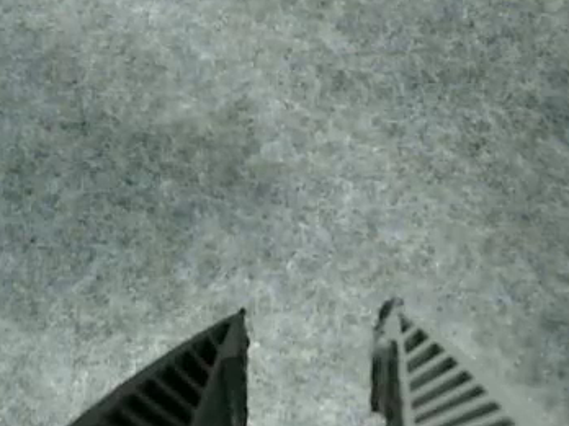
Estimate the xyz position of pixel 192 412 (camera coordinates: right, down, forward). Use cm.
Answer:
(-1.3, 2.9, 10.5)

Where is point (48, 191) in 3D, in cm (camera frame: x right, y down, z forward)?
(-5.8, -0.5, 18.1)

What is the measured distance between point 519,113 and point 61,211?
113 millimetres

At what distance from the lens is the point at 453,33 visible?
7.15 inches

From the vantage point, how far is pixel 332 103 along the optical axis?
18.0cm

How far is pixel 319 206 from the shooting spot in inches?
6.95

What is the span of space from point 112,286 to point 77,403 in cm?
2.8

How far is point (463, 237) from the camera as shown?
17.4 centimetres

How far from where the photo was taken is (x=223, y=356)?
0.119 metres

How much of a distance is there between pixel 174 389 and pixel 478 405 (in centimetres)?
4.4

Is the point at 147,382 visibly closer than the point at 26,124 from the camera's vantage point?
Yes

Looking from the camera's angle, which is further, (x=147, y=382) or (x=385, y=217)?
(x=385, y=217)

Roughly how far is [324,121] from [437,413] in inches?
3.78

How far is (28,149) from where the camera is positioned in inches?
7.20

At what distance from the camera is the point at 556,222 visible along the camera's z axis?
173 mm

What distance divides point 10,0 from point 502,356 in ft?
0.490

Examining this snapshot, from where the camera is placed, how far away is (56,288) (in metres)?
0.177

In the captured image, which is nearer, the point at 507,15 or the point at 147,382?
the point at 147,382

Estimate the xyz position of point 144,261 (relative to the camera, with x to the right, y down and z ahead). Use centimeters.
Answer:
(-3.4, 1.2, 17.7)

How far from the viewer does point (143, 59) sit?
0.185 metres

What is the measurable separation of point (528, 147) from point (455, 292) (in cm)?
3.9
